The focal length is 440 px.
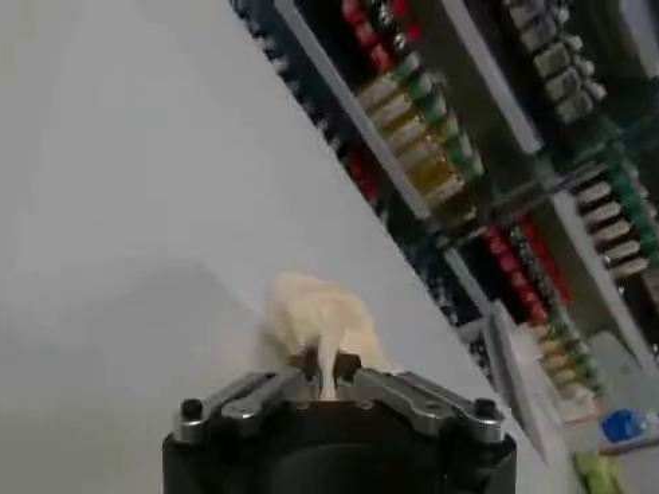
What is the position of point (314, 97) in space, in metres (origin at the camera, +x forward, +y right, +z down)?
(1.487, -0.052, -0.500)

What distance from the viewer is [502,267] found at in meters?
1.48

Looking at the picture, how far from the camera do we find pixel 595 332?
1937 millimetres

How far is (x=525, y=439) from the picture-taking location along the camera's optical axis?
2.459 ft

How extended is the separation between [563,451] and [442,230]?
629 millimetres

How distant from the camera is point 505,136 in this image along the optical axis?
152.3 centimetres

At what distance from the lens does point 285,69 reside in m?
1.33

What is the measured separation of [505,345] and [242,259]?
40.36 inches

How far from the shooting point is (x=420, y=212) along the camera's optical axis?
140.0 centimetres

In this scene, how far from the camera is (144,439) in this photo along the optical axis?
175 millimetres

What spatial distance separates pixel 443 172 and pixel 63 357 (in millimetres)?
1307

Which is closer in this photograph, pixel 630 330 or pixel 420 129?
pixel 420 129

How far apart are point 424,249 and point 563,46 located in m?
0.64

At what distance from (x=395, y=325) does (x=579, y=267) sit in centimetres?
155.1

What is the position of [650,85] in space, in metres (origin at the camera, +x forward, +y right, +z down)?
(1.231, 0.843, -0.427)

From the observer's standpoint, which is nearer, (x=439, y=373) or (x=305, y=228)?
(x=305, y=228)

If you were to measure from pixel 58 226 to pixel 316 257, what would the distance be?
0.24 m

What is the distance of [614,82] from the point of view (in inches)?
53.73

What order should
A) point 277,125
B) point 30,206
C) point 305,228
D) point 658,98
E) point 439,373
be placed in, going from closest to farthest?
point 30,206 < point 305,228 < point 277,125 < point 439,373 < point 658,98

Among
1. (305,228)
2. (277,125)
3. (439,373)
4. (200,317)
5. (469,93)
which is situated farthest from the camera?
(469,93)

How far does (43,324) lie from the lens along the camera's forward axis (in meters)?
0.16

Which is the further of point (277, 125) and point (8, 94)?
point (277, 125)

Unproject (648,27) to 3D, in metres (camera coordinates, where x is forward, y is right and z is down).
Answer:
(1.183, 0.804, -0.555)
